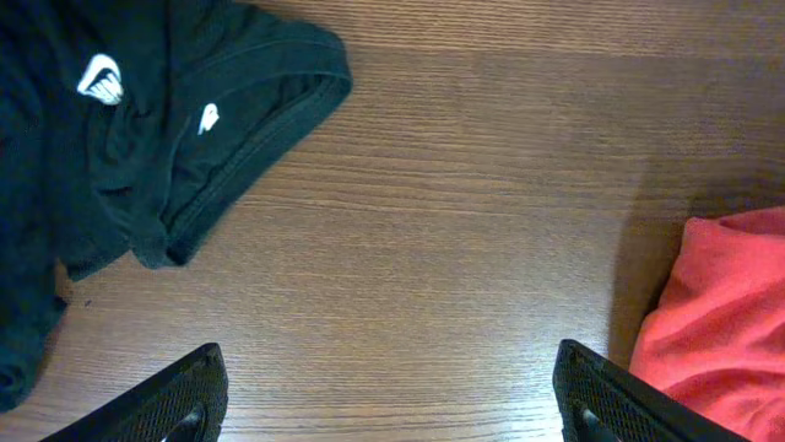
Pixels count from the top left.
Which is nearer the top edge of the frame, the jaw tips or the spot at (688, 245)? The spot at (688, 245) is closer to the top edge than the jaw tips.
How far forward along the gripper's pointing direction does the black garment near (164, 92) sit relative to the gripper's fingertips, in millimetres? The approach depth from the fingertips to the black garment near (164, 92) is about 166 mm.
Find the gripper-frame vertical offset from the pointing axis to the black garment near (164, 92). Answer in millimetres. The up/down offset of the black garment near (164, 92) from the tool axis, in the end effector's frame, is 39 mm up.
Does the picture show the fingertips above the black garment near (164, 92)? No.
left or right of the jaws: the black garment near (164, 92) Measured against the claw, the black garment near (164, 92) lies left.
